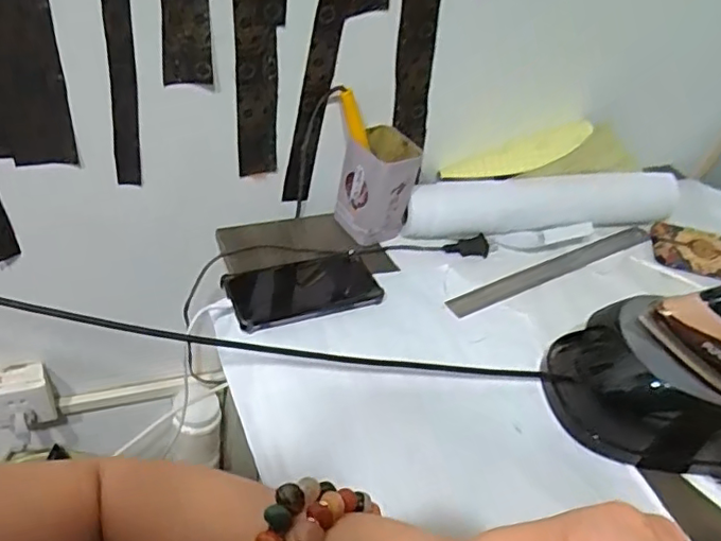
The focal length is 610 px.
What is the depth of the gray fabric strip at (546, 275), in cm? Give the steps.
Edge pixels: (450, 311), (646, 231)
Real size: about 25.3 cm
Apparent size = sqrt((646 - 450)^2 + (311 - 231)^2) = 212 px
Depth = focal length * real size / apparent size = 610 * 25.3 / 212 = 72.8 cm
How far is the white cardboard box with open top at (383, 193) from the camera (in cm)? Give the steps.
Edge pixels: (385, 125), (367, 246)
Real size: about 14.5 cm
Apparent size = sqrt((385 - 367)^2 + (246 - 125)^2) = 122 px
Depth = focal length * real size / apparent size = 610 * 14.5 / 122 = 72.5 cm
